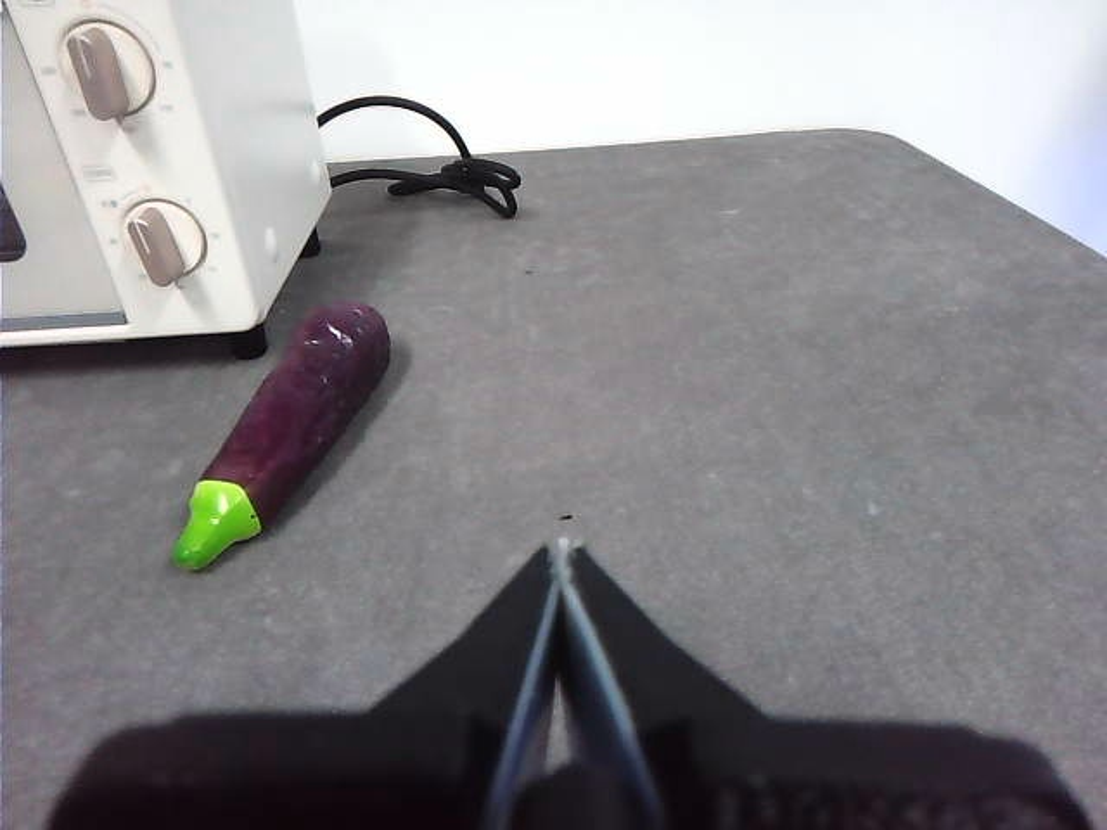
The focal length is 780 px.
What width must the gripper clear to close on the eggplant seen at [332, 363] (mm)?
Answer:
Around 36 mm
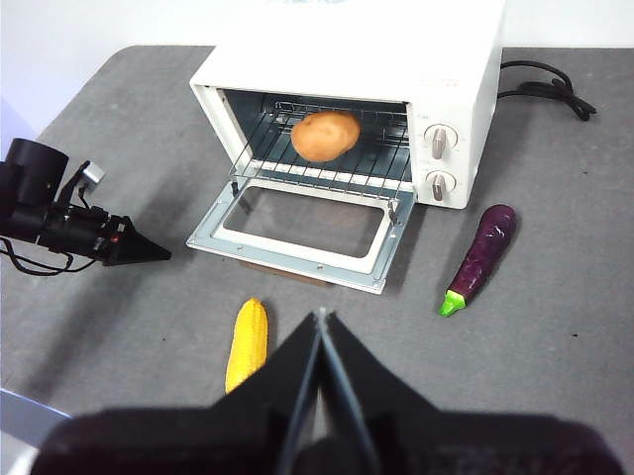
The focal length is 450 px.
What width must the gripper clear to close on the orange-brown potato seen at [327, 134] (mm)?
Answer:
Around 88 mm
